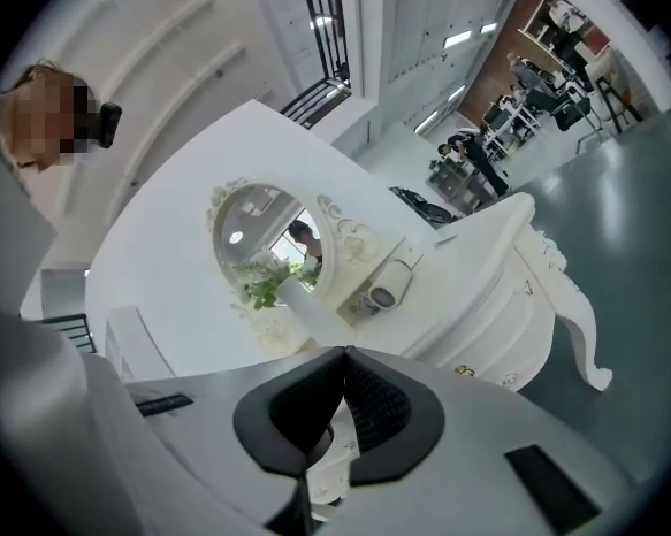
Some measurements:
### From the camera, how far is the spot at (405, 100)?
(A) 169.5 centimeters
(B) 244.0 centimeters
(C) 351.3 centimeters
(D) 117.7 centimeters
B

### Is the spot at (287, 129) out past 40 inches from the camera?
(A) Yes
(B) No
B

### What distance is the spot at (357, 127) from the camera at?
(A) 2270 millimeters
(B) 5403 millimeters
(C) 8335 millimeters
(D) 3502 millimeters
A

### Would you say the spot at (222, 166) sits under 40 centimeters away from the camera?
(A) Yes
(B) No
B

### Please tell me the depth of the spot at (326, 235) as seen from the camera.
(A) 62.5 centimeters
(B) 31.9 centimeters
A

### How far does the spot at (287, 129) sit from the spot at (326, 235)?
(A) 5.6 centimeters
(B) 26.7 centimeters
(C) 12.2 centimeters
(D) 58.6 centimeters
D

